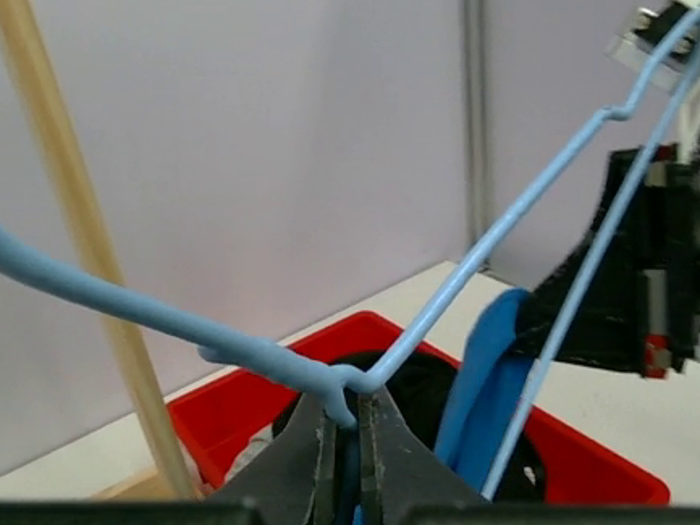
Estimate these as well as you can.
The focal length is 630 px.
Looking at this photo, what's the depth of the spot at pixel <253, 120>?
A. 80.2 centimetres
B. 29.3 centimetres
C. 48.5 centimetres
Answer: A
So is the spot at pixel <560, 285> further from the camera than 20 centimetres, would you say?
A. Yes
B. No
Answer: A
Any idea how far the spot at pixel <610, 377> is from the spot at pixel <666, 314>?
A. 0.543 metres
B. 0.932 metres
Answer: A
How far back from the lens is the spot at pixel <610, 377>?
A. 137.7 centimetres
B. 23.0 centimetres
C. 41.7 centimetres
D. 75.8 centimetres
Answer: D
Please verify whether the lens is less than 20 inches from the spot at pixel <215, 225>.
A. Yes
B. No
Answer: B
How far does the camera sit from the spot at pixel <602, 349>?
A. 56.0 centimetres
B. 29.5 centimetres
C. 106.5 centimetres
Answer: B
